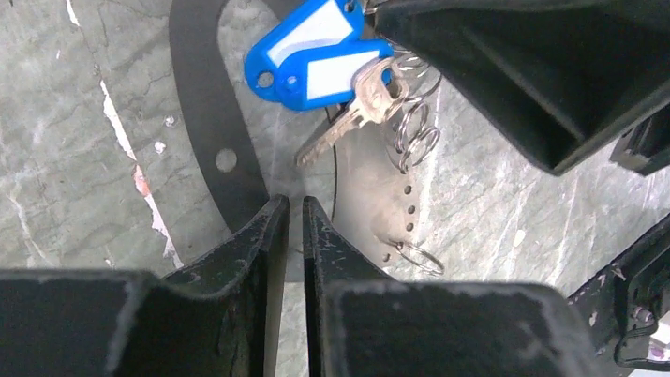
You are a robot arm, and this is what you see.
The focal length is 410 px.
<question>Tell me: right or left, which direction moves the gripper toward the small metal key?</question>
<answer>Right.</answer>
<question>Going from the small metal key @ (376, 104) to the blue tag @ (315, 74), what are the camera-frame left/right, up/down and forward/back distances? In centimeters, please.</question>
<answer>2.4cm left; 0.8cm up; 1.9cm back.</answer>
